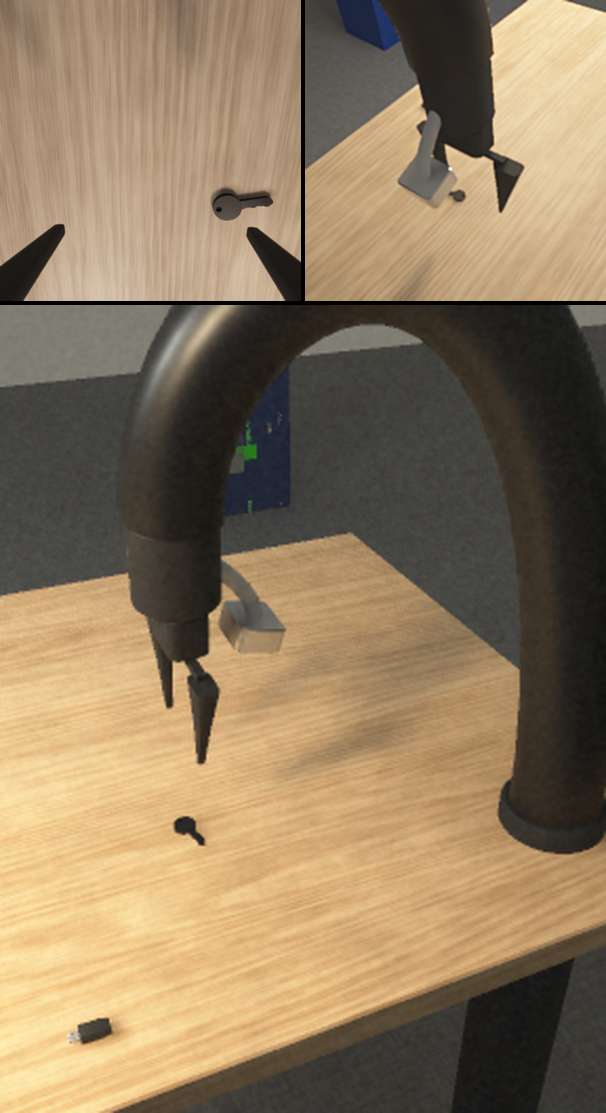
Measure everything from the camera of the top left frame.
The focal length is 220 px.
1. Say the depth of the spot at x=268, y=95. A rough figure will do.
13 centimetres.
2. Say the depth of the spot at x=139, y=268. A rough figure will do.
17 centimetres.
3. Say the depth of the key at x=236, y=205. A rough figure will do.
15 centimetres.
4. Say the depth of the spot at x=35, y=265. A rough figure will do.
7 centimetres.
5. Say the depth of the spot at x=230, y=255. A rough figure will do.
16 centimetres.
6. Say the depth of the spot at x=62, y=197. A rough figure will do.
16 centimetres.
